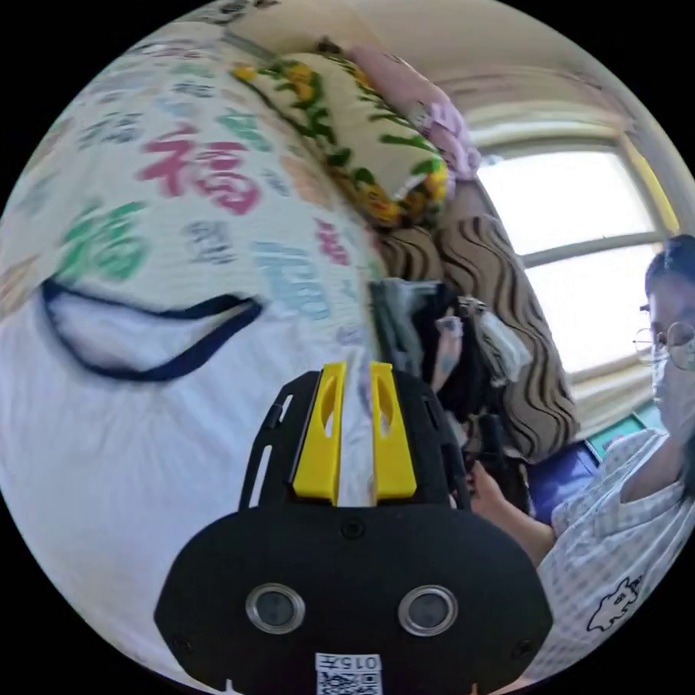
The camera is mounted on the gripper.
Find the depth of point (x=193, y=440).
1) 14.8 centimeters
2) 21.2 centimeters
1
Find the distance between point (x=358, y=236) and the camera.
1) 41.5 centimeters
2) 89.2 centimeters
3) 28.3 centimeters
4) 60.8 centimeters
4
Order point (x=425, y=309) and point (x=193, y=469) by distance to the camera: which is closest?
1) point (x=425, y=309)
2) point (x=193, y=469)
2
